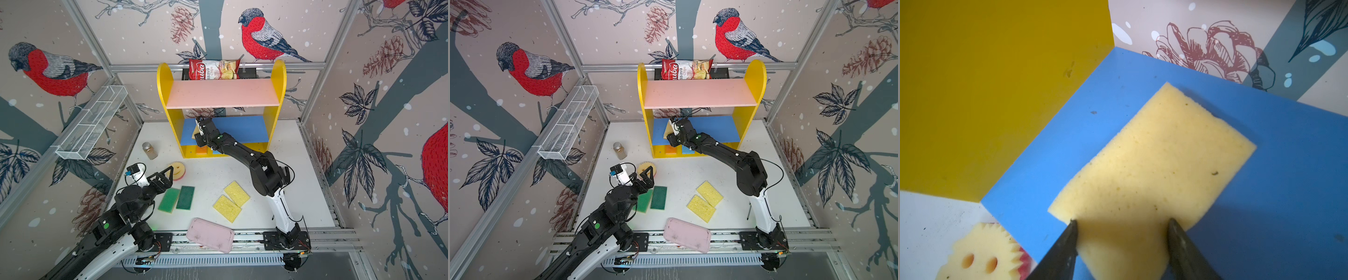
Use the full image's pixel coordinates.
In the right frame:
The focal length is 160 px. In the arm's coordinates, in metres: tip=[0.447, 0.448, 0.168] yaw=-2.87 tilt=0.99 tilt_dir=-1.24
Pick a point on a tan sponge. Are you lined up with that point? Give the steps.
Tan sponge: at (1162, 155)
Where the gripper would land if it went straight down: (1121, 227)
Offset right in the picture ≈ 0.027 m
Offset up in the picture ≈ 0.037 m
Picture right, in the arm's axes = (cos(yaw), sin(yaw)) = (cos(-2.87), sin(-2.87)) = (-0.963, -0.268)
Picture up, in the arm's axes = (-sin(yaw), cos(yaw)) = (0.268, -0.963)
Move = offset right × picture right + offset up × picture up = 0.027 × (-0.963, -0.268) + 0.037 × (0.268, -0.963) = (-0.016, -0.043) m
Target = tip + move = (0.447, 0.448) + (-0.016, -0.043) = (0.431, 0.405) m
Length of the move = √((-0.016)² + (-0.043)²) = 0.046 m
Lined up (within 0.02 m)? 0.046 ≥ 0.02, so no
